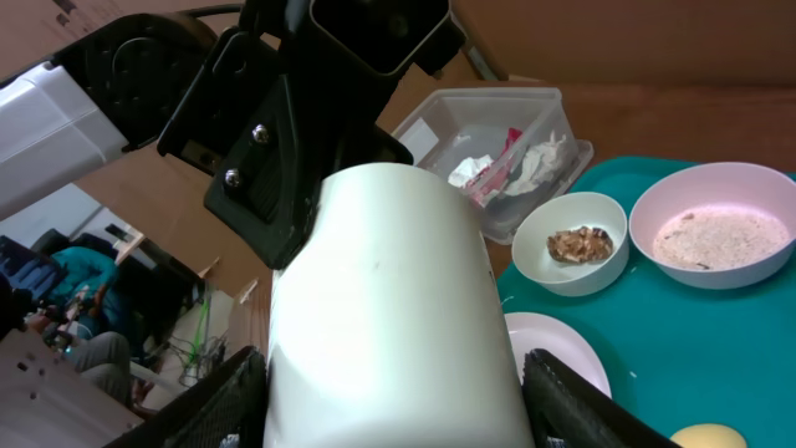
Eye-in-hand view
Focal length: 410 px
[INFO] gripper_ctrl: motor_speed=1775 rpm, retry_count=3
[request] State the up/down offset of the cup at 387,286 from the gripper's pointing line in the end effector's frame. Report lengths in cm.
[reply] Target offset 2.0 centimeters up.
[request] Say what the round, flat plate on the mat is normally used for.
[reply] Serving or holding food.
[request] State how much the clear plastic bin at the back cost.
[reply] I can't tell from the photo what the clear plastic bin cost.
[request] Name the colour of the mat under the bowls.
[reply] The mat is teal green.
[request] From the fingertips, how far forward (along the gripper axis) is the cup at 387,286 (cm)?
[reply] 0.6 centimeters more.
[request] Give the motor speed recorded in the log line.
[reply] The recorded motor speed is 1775 rpm.
